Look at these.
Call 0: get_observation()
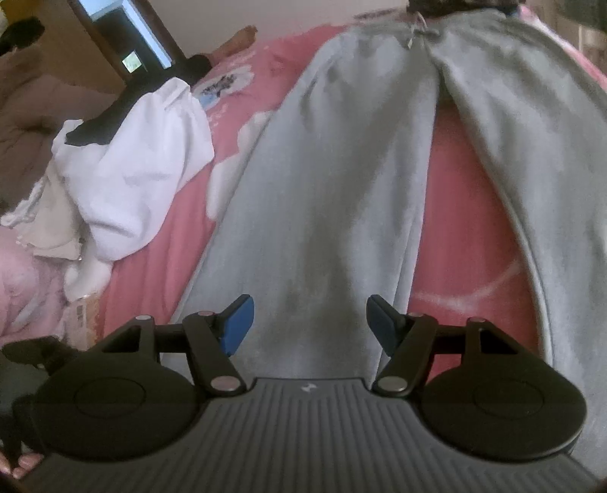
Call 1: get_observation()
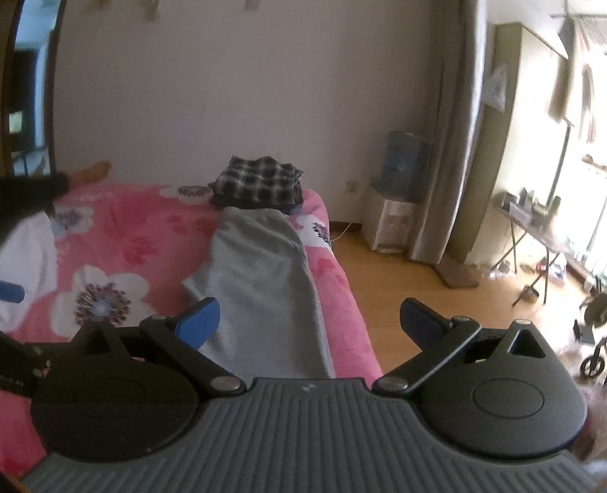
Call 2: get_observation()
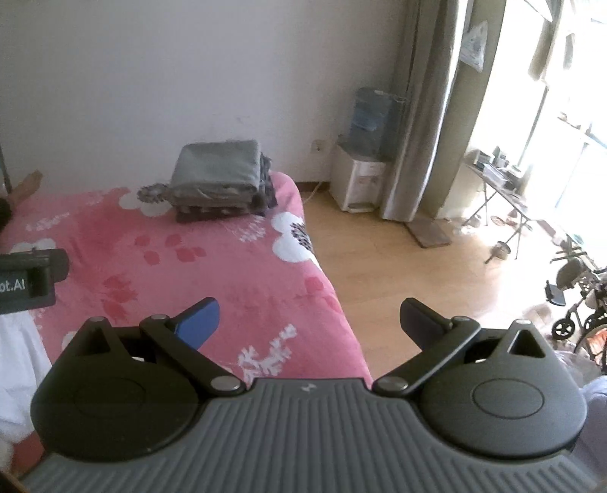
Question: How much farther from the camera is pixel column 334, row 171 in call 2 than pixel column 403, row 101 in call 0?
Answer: 146.0 centimetres

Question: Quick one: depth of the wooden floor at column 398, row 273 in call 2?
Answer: 139.4 centimetres

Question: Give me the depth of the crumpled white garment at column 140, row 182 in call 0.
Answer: 30.9 centimetres

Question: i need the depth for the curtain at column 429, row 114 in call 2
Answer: 123.6 centimetres

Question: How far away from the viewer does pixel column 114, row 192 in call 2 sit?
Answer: 74.7 centimetres

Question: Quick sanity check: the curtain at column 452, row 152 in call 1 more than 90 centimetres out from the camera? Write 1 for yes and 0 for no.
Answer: 1

